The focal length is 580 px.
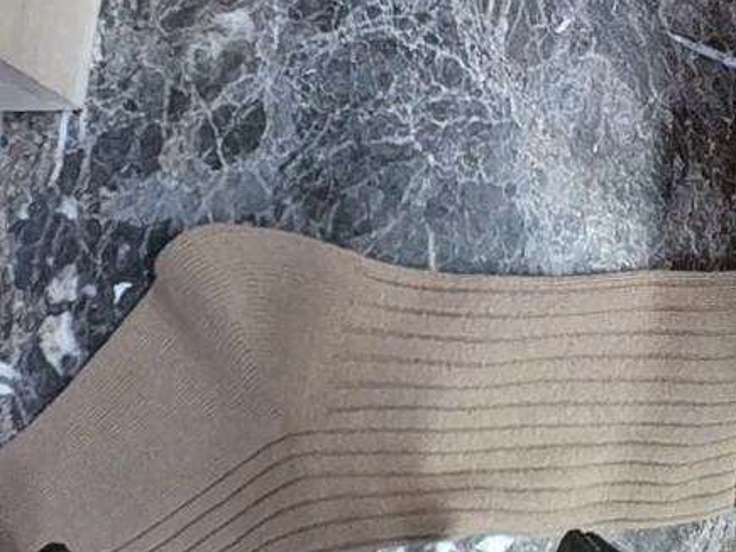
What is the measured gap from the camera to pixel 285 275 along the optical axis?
13.9 cm

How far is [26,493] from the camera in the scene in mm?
134

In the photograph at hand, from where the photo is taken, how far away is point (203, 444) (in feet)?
0.46

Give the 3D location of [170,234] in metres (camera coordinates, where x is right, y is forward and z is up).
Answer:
(-0.048, 0.137, 0.010)

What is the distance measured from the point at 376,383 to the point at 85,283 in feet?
0.26

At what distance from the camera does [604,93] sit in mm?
146

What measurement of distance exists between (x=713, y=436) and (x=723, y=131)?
0.298ft

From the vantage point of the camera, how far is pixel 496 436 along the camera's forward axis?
0.15m

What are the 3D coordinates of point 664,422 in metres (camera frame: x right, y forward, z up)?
(0.087, 0.151, -0.042)

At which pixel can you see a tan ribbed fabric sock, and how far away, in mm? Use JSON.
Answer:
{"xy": [461, 388], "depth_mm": 145}

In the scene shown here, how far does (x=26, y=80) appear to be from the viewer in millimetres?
103

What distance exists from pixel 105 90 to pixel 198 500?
0.358ft

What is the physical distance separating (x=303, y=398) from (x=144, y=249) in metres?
0.05

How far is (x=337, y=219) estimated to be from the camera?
0.460ft

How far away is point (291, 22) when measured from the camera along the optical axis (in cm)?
13.7
